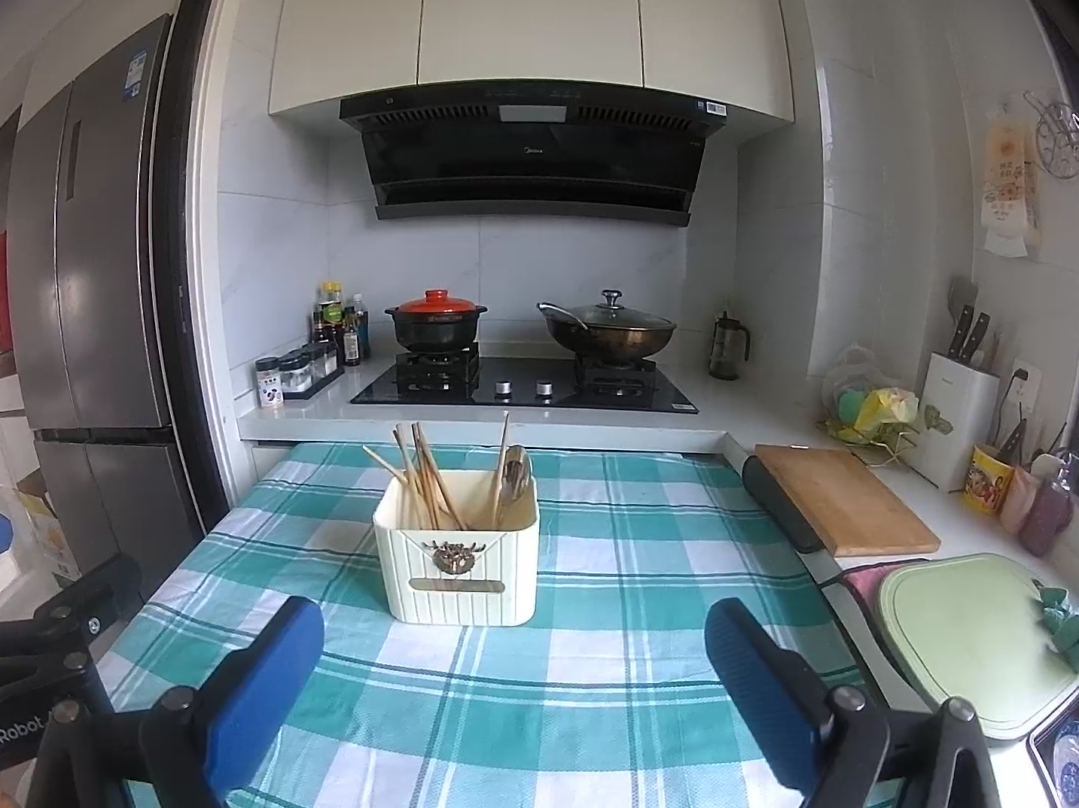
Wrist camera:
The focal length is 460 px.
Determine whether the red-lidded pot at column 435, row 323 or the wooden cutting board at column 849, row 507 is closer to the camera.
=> the wooden cutting board
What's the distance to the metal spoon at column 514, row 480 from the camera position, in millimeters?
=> around 524mm
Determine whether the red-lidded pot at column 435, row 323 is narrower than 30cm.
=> yes
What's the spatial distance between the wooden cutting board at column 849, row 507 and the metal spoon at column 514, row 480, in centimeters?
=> around 49cm
